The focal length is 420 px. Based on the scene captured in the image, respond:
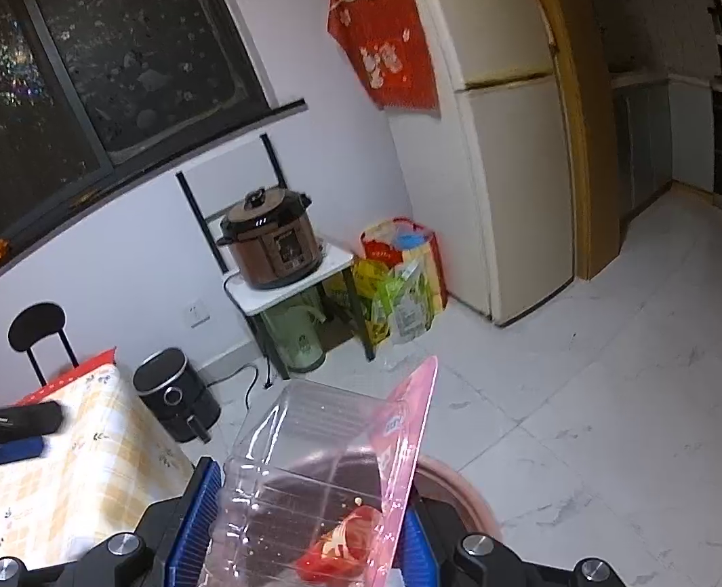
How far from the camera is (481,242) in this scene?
4.498 feet

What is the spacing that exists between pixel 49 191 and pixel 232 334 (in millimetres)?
955

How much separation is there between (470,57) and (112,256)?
1.335 metres

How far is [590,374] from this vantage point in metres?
1.220

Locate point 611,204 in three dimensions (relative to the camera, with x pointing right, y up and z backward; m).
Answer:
(1.084, 0.416, -1.536)

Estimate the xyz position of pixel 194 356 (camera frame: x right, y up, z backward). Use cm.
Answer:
(-68.3, -25.0, -160.5)

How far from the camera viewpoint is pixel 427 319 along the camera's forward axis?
1.617 metres

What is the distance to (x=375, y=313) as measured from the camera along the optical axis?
1538 mm

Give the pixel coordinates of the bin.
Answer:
(463,497)

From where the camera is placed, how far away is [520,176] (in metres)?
1.264

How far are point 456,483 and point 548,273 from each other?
1.385 metres

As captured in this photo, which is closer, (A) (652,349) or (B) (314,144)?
(A) (652,349)

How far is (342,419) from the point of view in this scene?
0.123m

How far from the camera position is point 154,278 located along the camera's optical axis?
1.410 m

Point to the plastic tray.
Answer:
(300, 552)

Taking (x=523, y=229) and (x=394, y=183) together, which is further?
(x=394, y=183)

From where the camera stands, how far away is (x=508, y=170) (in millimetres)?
1234

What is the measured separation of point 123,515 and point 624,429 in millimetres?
1246
